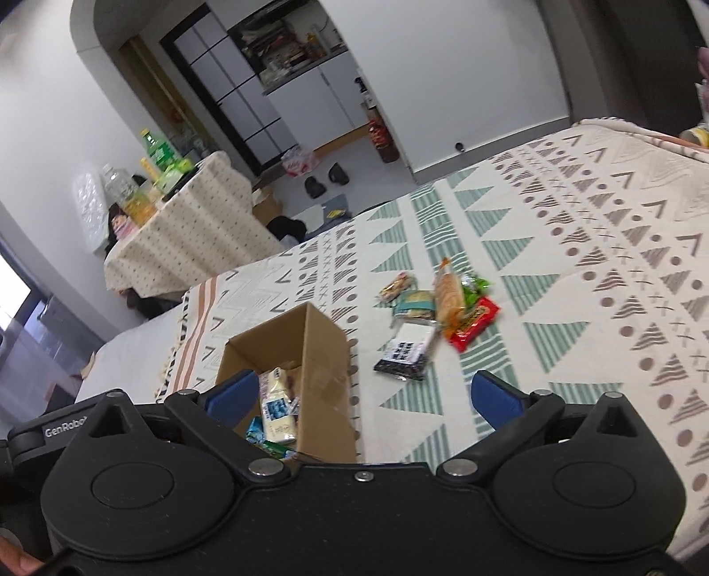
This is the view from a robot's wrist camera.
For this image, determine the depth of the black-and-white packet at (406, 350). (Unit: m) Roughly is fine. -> The depth is 0.38 metres.
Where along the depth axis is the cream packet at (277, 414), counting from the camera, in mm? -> 382 millimetres, roughly.
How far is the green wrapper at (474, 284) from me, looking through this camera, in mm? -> Looks like 397 millimetres.
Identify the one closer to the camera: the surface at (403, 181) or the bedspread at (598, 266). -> That would be the bedspread at (598, 266).
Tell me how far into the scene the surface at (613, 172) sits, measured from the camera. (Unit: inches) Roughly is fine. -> Maybe 16 inches.
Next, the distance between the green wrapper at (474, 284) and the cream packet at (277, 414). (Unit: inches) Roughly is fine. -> I'd say 12 inches.
